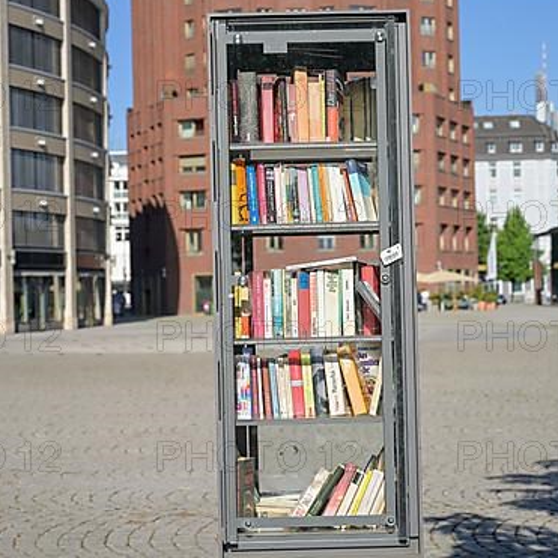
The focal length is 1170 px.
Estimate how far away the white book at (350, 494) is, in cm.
614.5
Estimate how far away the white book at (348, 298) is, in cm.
607.0
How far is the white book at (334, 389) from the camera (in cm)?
607.4
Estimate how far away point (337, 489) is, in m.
6.160
